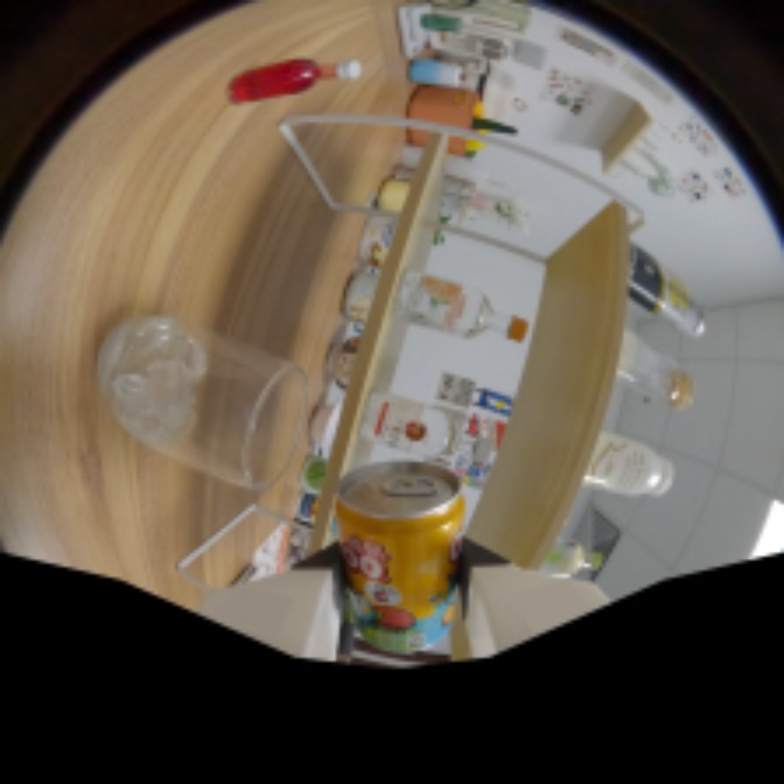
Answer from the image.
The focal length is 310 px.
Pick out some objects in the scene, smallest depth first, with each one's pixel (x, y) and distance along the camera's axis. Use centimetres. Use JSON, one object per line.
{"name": "clear glass with ice", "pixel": [222, 407], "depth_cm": 10.6}
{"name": "clear glass bottle", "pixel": [617, 463], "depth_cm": 19.4}
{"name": "clear glass bottle", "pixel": [425, 299], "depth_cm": 19.6}
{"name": "clear glass bottle", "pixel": [397, 421], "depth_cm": 21.0}
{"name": "wooden two-tier shelf", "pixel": [565, 390], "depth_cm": 23.9}
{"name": "small spice jar", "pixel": [376, 239], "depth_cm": 55.1}
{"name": "small spice jar", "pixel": [362, 288], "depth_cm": 58.1}
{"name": "small spice jar", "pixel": [341, 362], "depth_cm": 59.9}
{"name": "small spice jar", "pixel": [323, 421], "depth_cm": 63.5}
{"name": "small spice jar", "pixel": [313, 474], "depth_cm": 65.7}

